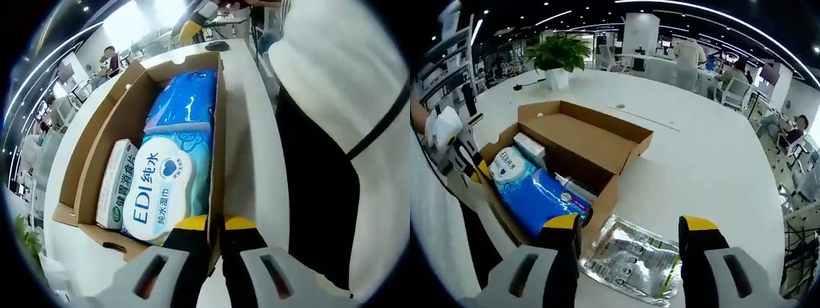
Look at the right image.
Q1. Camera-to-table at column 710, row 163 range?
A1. 35.5cm

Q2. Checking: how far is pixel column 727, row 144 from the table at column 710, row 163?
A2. 17.8cm

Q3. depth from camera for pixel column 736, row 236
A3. 19.1cm

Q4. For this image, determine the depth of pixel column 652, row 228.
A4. 23.0cm

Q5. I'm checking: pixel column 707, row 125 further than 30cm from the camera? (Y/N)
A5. Y

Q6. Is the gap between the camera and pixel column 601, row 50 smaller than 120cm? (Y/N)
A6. N

